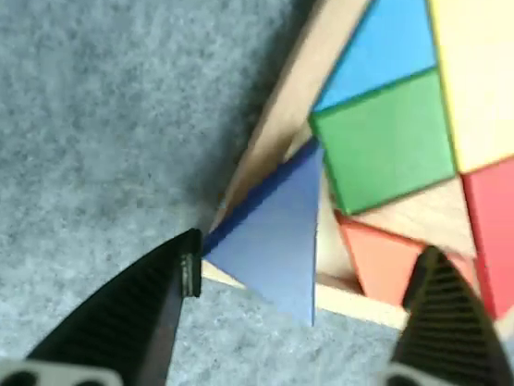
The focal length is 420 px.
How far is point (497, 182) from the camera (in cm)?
12.7
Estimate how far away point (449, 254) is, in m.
0.14
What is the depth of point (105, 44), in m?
0.11
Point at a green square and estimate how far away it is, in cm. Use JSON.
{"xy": [385, 141], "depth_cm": 11.9}
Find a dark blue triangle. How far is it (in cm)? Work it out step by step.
Location: (278, 233)
Edge pixels: (217, 225), (316, 231)
Size in the image = √((316 − 217)² + (231 − 225)²) = 99 px
True size ≈ 2.9 cm
Distance = focal length × true size ÷ size in the image = 420 × 2.9 ÷ 99 = 12.3 cm
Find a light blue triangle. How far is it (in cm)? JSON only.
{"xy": [385, 33], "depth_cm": 10.7}
